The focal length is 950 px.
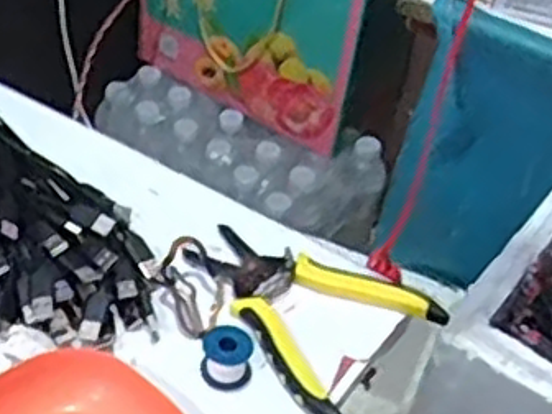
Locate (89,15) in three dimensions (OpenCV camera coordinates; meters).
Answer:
(-0.219, -0.224, 1.094)

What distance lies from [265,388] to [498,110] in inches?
17.96

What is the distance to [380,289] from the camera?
0.617m

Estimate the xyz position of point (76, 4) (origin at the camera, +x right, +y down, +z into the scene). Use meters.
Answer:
(-0.230, -0.232, 1.070)

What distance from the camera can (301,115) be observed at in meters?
1.174

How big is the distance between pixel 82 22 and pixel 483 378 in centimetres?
66.2

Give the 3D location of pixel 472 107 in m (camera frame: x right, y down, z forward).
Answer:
(0.182, -0.094, 0.924)

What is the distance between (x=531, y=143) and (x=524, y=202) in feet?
0.242

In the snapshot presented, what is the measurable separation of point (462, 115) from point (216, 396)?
1.581ft

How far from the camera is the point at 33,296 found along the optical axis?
1.803ft

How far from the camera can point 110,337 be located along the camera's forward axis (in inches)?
22.57

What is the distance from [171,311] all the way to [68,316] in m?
0.067

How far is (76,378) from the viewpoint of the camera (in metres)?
0.526

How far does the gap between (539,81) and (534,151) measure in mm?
87

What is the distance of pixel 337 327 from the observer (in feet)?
1.979

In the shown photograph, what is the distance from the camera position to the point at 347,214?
4.123 feet

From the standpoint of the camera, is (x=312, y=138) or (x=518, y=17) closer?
(x=518, y=17)

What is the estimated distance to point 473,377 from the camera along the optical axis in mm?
644

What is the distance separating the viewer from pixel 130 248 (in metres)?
0.609
